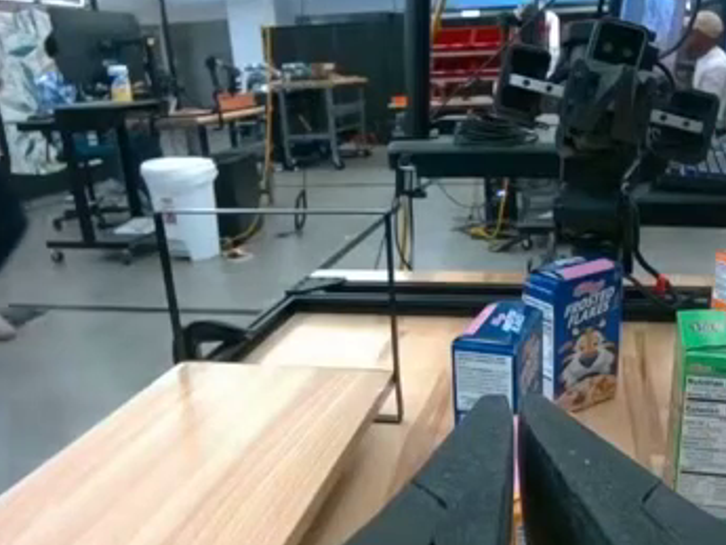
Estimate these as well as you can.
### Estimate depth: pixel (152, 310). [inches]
about 138.2 in

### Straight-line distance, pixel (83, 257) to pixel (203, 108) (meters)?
about 1.255 m

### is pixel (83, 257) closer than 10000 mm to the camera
yes

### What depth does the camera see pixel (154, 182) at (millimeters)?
about 4002 mm

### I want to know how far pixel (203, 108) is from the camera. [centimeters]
about 483.1 cm

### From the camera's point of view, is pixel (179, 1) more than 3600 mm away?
yes

